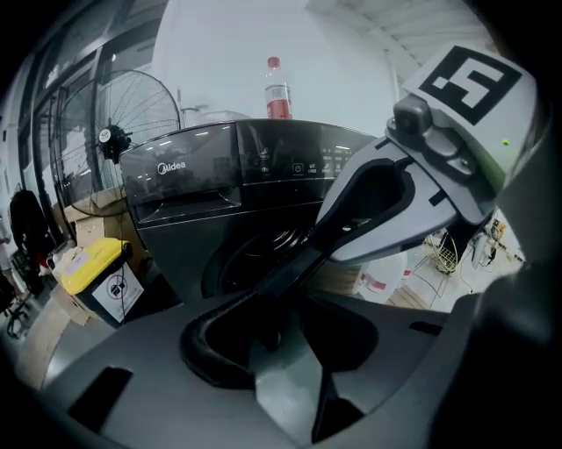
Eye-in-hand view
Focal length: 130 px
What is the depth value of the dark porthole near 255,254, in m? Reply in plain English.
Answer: The image puts the dark porthole near 255,254 at a depth of 0.272 m.
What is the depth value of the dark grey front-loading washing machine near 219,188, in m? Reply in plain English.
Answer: The image puts the dark grey front-loading washing machine near 219,188 at a depth of 0.181 m.
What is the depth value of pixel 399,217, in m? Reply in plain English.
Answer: The image puts pixel 399,217 at a depth of 0.068 m.
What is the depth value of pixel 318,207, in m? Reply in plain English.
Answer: The image puts pixel 318,207 at a depth of 0.243 m.
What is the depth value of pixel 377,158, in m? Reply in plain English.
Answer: The image puts pixel 377,158 at a depth of 0.091 m.
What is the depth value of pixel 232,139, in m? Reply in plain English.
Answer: The image puts pixel 232,139 at a depth of 0.156 m.
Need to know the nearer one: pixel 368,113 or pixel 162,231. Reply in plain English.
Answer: In this photo, of pixel 368,113 and pixel 162,231, the one closer to the camera is pixel 162,231.
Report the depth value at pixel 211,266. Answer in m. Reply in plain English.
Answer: The image puts pixel 211,266 at a depth of 0.247 m.
